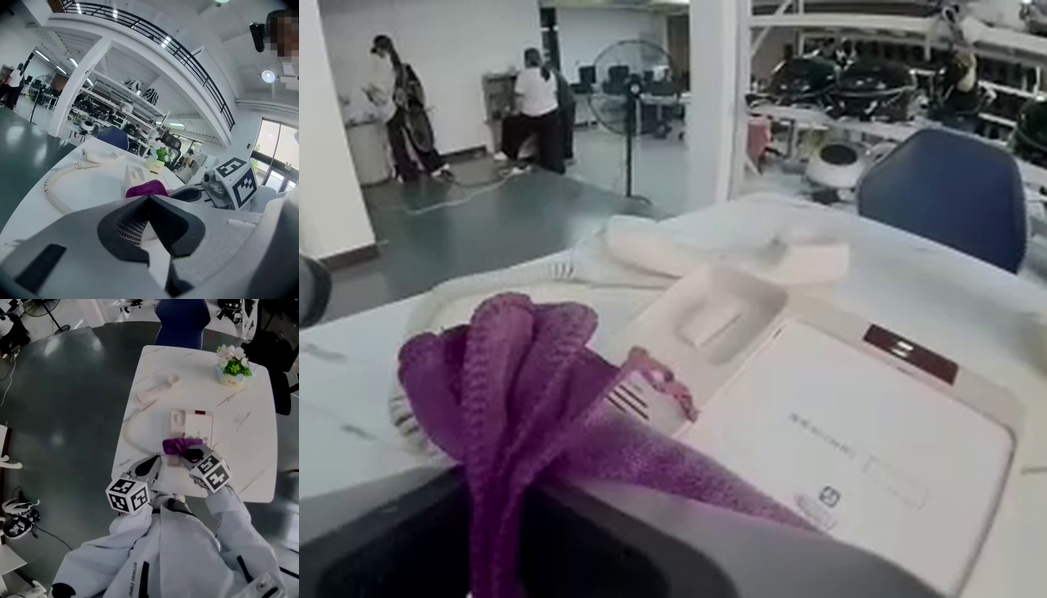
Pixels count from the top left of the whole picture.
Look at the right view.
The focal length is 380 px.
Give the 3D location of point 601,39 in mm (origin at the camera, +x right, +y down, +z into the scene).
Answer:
(-648, -3252, 4246)

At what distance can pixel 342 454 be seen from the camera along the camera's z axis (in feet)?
0.465

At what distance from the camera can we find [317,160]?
133.3 cm

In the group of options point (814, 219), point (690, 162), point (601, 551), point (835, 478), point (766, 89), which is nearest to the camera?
point (601, 551)

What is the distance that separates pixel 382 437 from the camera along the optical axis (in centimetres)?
15.8

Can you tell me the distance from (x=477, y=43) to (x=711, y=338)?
4752mm

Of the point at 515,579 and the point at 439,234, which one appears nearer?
the point at 515,579

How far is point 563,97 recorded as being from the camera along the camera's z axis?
3.774 metres

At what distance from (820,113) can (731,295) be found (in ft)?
6.043

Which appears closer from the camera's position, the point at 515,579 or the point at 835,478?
the point at 515,579

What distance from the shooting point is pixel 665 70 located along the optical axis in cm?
444.6

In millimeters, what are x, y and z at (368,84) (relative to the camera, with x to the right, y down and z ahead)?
(-2943, -2315, 2738)

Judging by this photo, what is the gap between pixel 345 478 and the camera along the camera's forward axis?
0.435 ft

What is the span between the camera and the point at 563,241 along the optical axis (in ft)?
7.538

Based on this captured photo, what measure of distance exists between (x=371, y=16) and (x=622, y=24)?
305.7 centimetres

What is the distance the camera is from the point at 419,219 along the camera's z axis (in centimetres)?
242.6

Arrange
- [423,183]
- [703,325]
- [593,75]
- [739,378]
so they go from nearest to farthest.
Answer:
[739,378] → [703,325] → [423,183] → [593,75]

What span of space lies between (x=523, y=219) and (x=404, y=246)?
2.921 feet

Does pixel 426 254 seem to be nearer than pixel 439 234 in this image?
Yes

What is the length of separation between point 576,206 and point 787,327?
9.527 ft

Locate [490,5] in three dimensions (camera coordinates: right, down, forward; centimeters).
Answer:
(-173.4, -333.4, 327.5)

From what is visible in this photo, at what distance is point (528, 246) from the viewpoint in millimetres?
2195

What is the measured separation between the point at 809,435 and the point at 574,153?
4.680 metres
